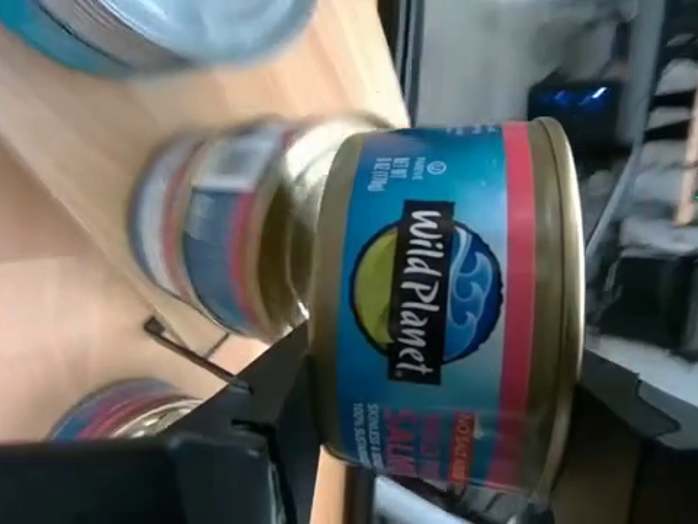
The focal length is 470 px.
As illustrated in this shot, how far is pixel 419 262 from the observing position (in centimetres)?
8.1

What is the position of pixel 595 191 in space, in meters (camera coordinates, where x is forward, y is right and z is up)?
(2.629, 1.415, 0.405)

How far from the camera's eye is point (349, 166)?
0.093m

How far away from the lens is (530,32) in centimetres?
243.2

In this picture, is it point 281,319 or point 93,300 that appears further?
point 93,300

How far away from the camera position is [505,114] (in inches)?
93.59

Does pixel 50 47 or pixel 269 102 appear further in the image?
pixel 269 102

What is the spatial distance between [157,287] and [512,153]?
0.519 feet

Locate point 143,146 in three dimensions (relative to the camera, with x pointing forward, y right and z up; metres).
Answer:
(0.187, -0.080, 0.045)

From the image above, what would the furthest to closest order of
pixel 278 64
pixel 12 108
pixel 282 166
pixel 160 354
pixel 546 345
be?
1. pixel 160 354
2. pixel 278 64
3. pixel 12 108
4. pixel 282 166
5. pixel 546 345

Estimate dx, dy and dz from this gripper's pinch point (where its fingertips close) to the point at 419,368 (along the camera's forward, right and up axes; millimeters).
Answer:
(-27, -4, 0)

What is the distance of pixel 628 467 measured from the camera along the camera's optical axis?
6.1 centimetres

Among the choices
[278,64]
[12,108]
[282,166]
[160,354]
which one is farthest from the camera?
[160,354]

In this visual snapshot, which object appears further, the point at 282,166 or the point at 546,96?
the point at 546,96

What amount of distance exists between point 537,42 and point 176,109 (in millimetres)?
2808

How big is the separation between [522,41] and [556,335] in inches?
106.96

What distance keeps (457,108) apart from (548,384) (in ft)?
6.932

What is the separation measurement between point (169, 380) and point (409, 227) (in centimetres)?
22.1

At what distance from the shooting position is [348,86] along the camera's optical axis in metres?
0.262

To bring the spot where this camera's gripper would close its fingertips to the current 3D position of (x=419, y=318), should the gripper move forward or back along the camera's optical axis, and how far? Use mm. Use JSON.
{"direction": "back", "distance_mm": 28}

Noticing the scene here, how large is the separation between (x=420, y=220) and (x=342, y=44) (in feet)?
0.667

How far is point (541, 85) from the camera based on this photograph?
2.535 meters

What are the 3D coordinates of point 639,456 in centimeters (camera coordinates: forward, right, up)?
(5.8, 3.7, -2.5)

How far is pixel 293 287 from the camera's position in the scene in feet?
0.435

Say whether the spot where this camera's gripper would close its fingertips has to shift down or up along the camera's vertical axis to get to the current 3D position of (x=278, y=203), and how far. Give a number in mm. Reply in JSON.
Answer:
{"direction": "up", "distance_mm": 35}

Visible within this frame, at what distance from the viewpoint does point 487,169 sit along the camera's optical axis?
85 mm

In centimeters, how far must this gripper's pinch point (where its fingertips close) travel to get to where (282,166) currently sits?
6.1
